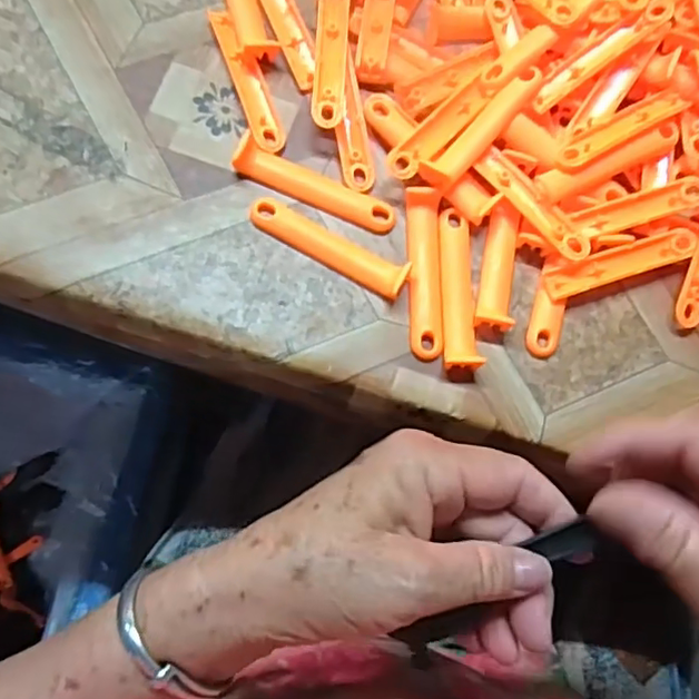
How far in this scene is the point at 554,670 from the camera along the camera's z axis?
409 millimetres

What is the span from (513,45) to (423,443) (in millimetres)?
206

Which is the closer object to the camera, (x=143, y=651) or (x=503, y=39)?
(x=143, y=651)

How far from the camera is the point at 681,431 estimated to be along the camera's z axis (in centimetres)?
22.2

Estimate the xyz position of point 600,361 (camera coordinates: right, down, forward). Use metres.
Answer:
(0.115, 0.006, 0.299)

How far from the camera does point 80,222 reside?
0.292m

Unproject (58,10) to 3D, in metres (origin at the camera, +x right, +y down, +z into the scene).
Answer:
(-0.136, -0.157, 0.317)

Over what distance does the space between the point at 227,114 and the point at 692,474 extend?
0.249 metres

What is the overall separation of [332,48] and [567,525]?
236 mm

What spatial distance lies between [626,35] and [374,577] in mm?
270

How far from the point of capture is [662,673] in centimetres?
40.7

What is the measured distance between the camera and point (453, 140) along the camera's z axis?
30.6cm

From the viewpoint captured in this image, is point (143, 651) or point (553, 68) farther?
point (553, 68)

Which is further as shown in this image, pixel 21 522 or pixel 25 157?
pixel 21 522

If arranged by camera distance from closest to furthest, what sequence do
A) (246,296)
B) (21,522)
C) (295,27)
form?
1. (246,296)
2. (295,27)
3. (21,522)

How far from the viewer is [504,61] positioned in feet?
1.033

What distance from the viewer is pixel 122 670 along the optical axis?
8.80 inches

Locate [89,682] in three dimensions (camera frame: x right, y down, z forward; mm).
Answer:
(-90, 116, 223)

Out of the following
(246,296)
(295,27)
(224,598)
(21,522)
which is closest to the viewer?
(224,598)

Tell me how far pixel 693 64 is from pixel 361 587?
28.5cm

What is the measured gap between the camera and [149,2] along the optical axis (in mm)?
324

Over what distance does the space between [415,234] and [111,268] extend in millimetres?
136

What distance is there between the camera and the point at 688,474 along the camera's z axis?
0.720ft
